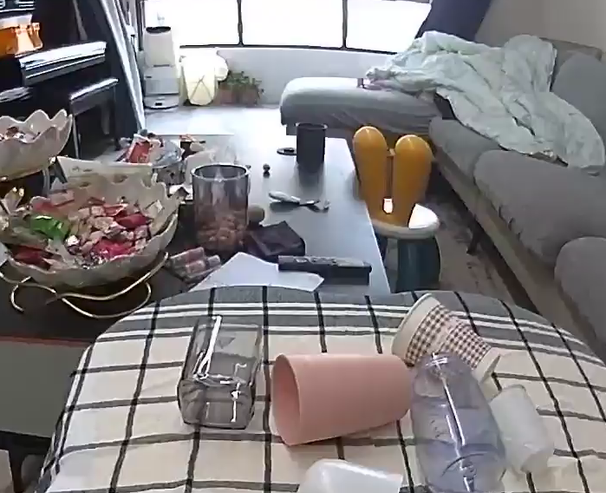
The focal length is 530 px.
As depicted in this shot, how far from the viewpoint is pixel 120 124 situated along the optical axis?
10.673ft

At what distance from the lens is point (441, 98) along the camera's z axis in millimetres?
2419

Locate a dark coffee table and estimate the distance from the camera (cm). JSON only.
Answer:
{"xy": [332, 211], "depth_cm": 117.2}

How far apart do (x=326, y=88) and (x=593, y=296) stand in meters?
1.959

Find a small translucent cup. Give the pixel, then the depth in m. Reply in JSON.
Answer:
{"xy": [523, 430], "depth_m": 0.402}

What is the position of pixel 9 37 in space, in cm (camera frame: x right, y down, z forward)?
(-126.2, -103.0, 206.2)

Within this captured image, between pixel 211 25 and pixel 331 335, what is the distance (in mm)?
4580

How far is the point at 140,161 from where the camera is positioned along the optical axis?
122.3 cm

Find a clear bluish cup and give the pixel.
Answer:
(453, 423)

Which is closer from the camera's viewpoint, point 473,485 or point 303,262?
point 473,485

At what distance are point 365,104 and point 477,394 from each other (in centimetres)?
225.2

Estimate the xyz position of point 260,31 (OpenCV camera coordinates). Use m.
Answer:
(-0.301, -1.972, 4.608)

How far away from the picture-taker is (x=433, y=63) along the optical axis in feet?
8.769

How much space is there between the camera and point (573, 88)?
223.2cm

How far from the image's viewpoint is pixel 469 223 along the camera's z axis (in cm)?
223.3

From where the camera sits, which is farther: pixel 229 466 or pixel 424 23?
pixel 424 23

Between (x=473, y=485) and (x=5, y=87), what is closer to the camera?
(x=473, y=485)

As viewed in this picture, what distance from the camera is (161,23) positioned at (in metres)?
4.504

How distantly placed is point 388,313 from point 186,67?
4488 millimetres

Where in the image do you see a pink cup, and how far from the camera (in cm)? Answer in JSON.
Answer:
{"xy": [336, 397], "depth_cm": 40.0}

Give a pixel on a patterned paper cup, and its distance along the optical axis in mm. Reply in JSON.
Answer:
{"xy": [440, 337], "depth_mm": 484}

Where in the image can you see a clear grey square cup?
[221, 371]

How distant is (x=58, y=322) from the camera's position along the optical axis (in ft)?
2.316
